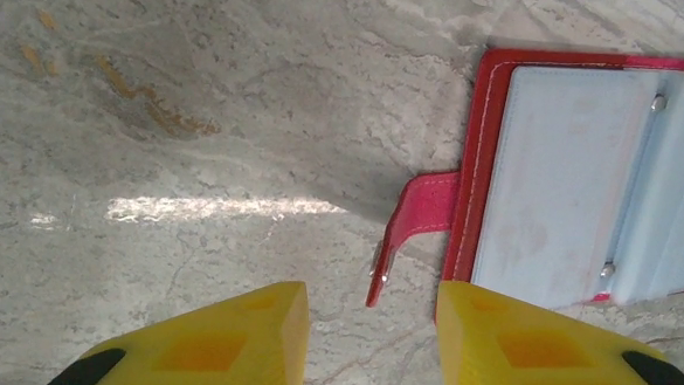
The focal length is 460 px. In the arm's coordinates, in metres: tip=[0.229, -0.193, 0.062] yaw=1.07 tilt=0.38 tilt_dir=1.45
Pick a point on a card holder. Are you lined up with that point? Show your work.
Card holder: at (598, 162)
Where the gripper would land: (314, 202)
Gap right in the picture ≈ 0.100 m
Gap up in the picture ≈ 0.002 m
Picture right, in the arm's axes = (cos(yaw), sin(yaw)) = (cos(1.07), sin(1.07)) = (0.480, 0.877)
Picture up, in the arm's axes = (-sin(yaw), cos(yaw)) = (-0.877, 0.480)
Move = gap right × picture right + gap up × picture up = 0.100 × (0.480, 0.877) + 0.002 × (-0.877, 0.480) = (0.046, 0.089) m
Target = tip + move = (0.229, -0.193) + (0.046, 0.089) = (0.275, -0.104) m
Length of the move = √(0.046² + 0.089²) = 0.100 m
Lined up (within 0.02 m)? 0.100 ≥ 0.02, so no
